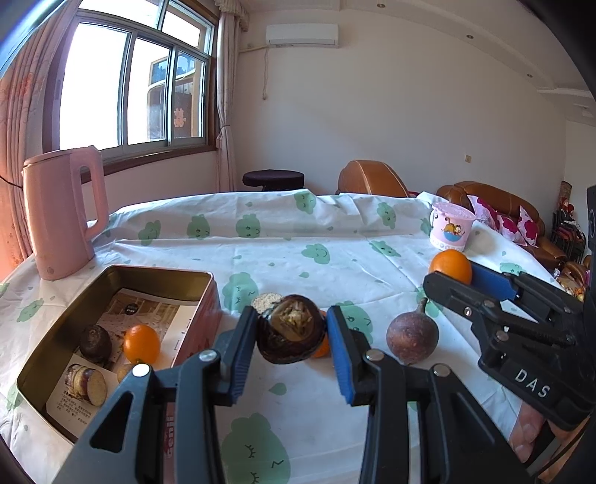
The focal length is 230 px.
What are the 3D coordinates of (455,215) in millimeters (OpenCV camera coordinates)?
(321, -79, 359)

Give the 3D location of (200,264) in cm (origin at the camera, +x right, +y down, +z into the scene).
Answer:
(-13.0, 1.3, 30.7)

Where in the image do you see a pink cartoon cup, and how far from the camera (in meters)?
(451, 227), 0.367 meters

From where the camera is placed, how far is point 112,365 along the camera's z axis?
0.476 feet

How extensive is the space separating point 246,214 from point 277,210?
60 millimetres

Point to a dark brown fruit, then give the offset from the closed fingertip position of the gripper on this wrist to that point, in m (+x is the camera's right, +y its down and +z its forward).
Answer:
(291, 330), offset (0.000, 0.003, -0.021)

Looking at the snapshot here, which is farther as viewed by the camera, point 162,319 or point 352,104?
point 352,104

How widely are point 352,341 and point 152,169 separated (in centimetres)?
167.5

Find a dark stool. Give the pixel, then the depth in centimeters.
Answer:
(274, 179), 197.7 centimeters

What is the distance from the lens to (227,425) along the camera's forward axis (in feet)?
0.406

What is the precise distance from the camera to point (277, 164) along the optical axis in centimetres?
242.0

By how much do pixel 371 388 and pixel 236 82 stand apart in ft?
9.425

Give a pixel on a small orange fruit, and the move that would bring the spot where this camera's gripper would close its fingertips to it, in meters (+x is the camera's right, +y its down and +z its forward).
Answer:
(142, 344), offset (-0.122, 0.039, 0.016)

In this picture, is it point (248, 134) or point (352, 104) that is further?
point (248, 134)

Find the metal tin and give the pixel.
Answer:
(112,283)

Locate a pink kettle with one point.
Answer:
(62, 212)

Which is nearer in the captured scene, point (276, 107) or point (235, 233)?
point (235, 233)

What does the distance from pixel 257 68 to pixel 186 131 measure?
1125 millimetres

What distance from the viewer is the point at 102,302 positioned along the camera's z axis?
199mm

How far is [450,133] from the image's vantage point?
1908 mm

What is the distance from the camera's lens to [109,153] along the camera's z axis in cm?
91.3

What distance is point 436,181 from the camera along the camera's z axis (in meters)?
2.220

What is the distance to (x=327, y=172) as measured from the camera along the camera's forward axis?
7.889 ft
